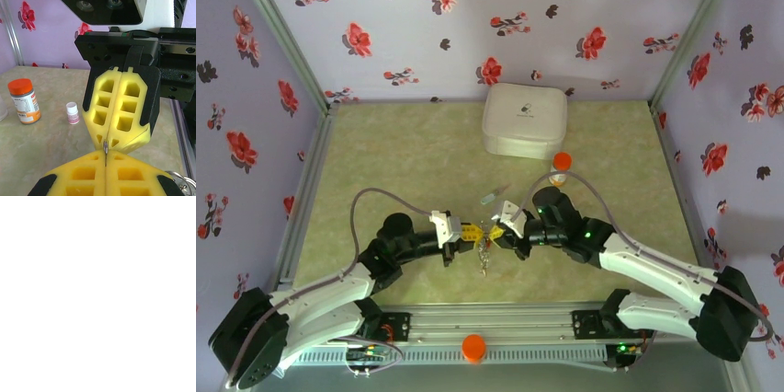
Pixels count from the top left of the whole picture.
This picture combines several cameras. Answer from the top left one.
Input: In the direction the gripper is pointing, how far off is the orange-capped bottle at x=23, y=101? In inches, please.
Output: 9.9 inches
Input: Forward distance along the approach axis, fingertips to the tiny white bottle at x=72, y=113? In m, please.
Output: 0.257 metres
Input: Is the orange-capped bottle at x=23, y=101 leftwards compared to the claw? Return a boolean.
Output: True
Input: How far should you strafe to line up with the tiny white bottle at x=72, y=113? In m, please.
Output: 0.084 metres left
